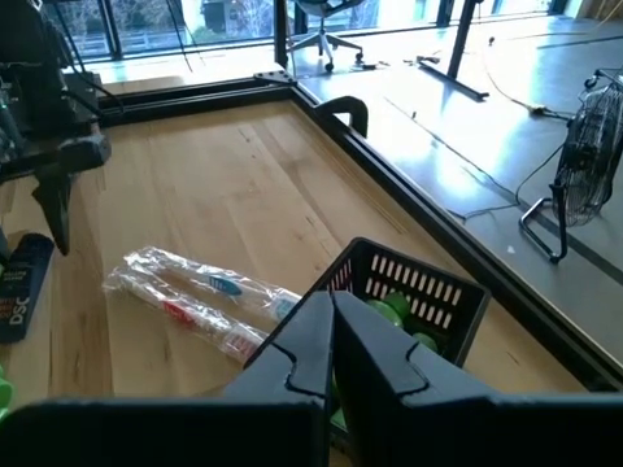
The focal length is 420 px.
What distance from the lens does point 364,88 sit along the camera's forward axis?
10.079 ft

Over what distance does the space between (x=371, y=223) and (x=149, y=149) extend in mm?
321

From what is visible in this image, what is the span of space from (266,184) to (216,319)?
0.709 feet

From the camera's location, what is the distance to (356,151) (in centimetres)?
56.0

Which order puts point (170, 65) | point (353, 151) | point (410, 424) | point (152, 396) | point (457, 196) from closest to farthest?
point (410, 424) → point (152, 396) → point (353, 151) → point (457, 196) → point (170, 65)

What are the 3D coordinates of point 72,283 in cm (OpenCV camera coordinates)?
(-21.6, 4.5, 37.0)

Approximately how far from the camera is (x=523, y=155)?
2363 millimetres

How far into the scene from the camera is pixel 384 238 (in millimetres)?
441

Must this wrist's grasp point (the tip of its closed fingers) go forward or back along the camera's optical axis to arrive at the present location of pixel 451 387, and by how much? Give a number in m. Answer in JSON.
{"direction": "back", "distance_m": 0.049}

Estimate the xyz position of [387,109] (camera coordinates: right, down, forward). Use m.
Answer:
(0.497, -0.817, 2.792)

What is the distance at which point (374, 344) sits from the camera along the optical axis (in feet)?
0.246

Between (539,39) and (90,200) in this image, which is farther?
(539,39)

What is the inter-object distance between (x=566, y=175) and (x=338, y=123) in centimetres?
130.0

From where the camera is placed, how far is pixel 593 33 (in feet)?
13.988

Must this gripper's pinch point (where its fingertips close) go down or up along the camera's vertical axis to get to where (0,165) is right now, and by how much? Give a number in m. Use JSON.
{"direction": "up", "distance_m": 0.069}

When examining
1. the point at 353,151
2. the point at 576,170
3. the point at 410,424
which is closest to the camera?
the point at 410,424

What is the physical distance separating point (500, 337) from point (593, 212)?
5.798ft

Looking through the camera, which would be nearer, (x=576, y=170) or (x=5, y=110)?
(x=5, y=110)

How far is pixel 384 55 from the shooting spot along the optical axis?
137.92 inches

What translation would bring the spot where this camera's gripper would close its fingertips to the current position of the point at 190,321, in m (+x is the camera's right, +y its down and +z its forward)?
(-0.105, 0.052, 0.227)

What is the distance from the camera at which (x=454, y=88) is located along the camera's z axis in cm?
310.3

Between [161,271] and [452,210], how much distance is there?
1742 millimetres

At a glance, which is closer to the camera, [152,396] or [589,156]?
[152,396]

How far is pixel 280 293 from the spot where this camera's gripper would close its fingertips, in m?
0.251

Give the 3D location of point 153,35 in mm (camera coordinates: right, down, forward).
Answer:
(-1249, -1564, 3261)

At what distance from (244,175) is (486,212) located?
165.9 cm

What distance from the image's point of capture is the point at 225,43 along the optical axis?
3.383 metres
